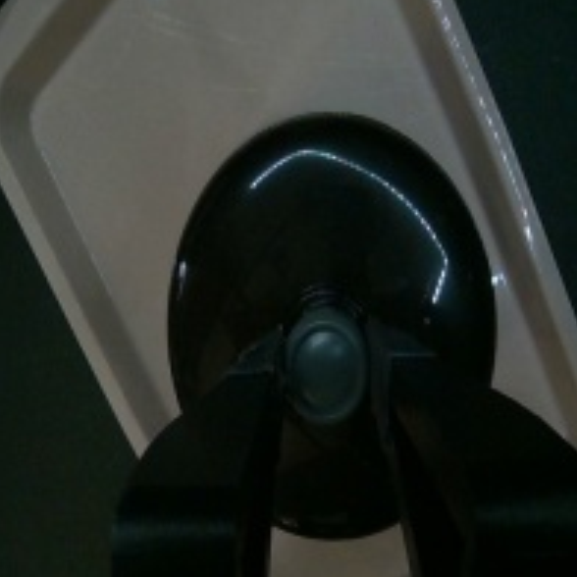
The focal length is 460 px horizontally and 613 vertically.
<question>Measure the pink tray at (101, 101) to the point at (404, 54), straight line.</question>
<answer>10 cm.</answer>
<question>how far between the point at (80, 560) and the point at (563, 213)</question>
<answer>20 cm.</answer>
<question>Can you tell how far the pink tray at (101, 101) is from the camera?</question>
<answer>16 cm.</answer>
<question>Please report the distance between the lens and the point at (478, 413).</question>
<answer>9 cm.</answer>
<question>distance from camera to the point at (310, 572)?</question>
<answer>17 cm.</answer>
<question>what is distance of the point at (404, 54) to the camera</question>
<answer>14 cm.</answer>
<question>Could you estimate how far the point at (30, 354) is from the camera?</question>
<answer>17 cm.</answer>
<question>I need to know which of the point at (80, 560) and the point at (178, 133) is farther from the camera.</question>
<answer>The point at (80, 560).</answer>
